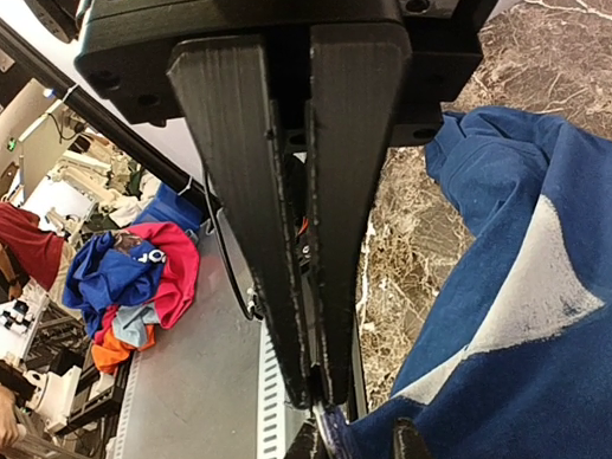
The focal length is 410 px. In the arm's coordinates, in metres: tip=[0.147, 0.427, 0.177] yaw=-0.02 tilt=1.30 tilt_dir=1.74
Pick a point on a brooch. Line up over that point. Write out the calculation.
Brooch: pixel (337, 456)
Spot straight below the gripper: (360, 434)
Gap right in the image ~ 0.006 m (as if seen from straight overhead; perspective puts the point's pixel left of the landing spot)
Gap up in the image ~ -0.010 m
Image right, in the arm's axes = (cos(yaw), sin(yaw)) = (cos(-0.02), sin(-0.02)) = (1.000, -0.020)
Image up, in the arm's axes = (-sin(yaw), cos(yaw)) = (0.020, 1.000)
Move = gap right * image right + gap up * image up = 0.006 * (1.000, -0.020) + (-0.010) * (0.020, 1.000) = (0.006, -0.010) m
New position = tip + move = (0.147, 0.427) + (0.006, -0.010) = (0.153, 0.417) m
Length of the move = sqrt(0.006**2 + (-0.010)**2) = 0.012 m
Lined up to begin with (within 0.02 m)? 0.012 < 0.02, so yes
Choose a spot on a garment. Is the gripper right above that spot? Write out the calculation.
Garment: pixel (606, 419)
Spot straight below the gripper: (360, 434)
Gap right in the image ~ 0.057 m
Gap up in the image ~ 0.008 m
Image right, in the arm's axes = (cos(yaw), sin(yaw)) = (cos(-0.02), sin(-0.02)) = (1.000, -0.020)
Image up, in the arm's axes = (-sin(yaw), cos(yaw)) = (0.020, 1.000)
Move = gap right * image right + gap up * image up = 0.057 * (1.000, -0.020) + 0.008 * (0.020, 1.000) = (0.057, 0.007) m
New position = tip + move = (0.147, 0.427) + (0.057, 0.007) = (0.204, 0.434) m
Length of the move = sqrt(0.057**2 + 0.007**2) = 0.057 m
Lined up (within 0.02 m)? 0.057 >= 0.02, so no
